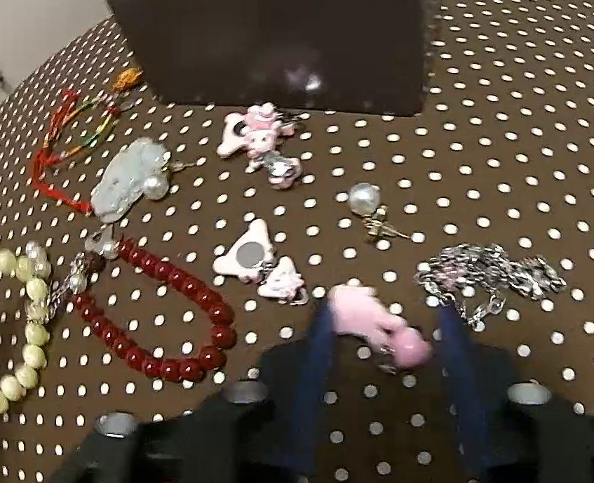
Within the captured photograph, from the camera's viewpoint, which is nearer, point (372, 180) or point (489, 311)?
point (489, 311)

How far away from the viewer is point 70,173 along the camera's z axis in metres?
0.210

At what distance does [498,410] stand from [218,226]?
0.408 ft

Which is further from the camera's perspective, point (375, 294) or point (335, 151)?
point (335, 151)

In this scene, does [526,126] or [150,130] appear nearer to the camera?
[526,126]

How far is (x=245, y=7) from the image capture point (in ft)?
0.486

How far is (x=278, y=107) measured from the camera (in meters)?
0.193

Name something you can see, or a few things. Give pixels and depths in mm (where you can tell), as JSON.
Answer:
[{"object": "pearl earring", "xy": [362, 197], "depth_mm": 146}, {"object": "silver chain", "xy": [491, 274]}, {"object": "red bead bracelet", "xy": [179, 281]}, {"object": "pink charm", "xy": [375, 320], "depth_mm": 125}]

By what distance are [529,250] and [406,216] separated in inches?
1.76

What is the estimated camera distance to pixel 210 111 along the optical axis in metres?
0.204

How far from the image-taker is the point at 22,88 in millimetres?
288

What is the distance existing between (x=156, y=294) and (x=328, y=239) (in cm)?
6.8

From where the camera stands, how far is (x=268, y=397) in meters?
0.081

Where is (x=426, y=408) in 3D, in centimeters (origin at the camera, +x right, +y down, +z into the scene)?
(3.5, 4.9, 11.4)

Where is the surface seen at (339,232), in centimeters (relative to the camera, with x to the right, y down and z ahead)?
(1.5, -0.3, 15.2)

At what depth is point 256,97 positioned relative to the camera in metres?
0.192

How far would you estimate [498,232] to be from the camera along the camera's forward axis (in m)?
0.136

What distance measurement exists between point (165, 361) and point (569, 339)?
129 millimetres
